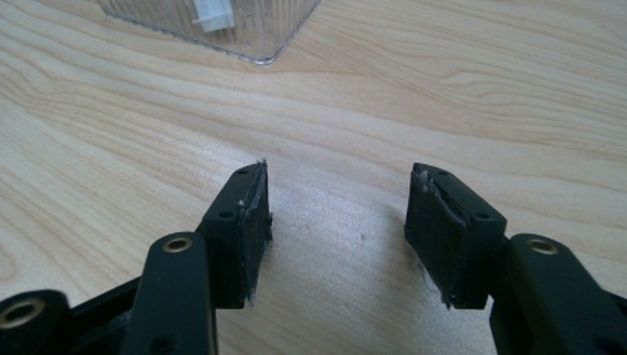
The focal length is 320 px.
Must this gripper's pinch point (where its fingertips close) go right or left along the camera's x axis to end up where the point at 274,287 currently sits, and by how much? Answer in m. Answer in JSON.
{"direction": "left", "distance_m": 0.021}

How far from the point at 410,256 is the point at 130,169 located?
104 millimetres

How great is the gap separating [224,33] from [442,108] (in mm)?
100

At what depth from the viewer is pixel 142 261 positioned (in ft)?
0.333

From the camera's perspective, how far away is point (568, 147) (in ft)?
0.420

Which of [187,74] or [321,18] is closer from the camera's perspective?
[187,74]

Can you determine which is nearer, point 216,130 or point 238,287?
point 238,287

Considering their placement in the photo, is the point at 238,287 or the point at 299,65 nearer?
the point at 238,287

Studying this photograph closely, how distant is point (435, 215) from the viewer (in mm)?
81

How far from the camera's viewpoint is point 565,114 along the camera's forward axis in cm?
13.7

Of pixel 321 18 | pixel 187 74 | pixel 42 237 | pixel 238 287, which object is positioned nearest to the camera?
pixel 238 287

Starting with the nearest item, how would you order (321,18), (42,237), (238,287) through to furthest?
1. (238,287)
2. (42,237)
3. (321,18)

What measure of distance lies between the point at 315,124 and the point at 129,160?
0.073 metres

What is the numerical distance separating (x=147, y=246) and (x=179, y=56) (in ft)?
0.298

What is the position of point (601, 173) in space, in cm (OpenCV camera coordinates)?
(11.1, -0.2, 12.2)

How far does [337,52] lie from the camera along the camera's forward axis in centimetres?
15.3

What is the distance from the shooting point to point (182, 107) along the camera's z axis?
0.134 metres

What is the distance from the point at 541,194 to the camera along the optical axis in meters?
0.117

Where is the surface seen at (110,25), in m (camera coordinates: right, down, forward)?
(-0.101, -0.076, 0.159)

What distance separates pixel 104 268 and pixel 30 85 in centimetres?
9.7

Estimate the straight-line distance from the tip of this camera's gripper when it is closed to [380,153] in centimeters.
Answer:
2.8

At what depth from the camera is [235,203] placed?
75mm

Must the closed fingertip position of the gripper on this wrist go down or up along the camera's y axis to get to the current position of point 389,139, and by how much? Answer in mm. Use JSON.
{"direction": "up", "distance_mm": 24}

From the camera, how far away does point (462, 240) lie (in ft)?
0.229

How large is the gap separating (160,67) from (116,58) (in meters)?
0.023

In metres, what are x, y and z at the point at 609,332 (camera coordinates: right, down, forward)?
(0.043, 0.022, 0.046)

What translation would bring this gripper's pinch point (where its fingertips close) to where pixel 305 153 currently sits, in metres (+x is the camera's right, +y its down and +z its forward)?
(-0.012, -0.018, 0.011)
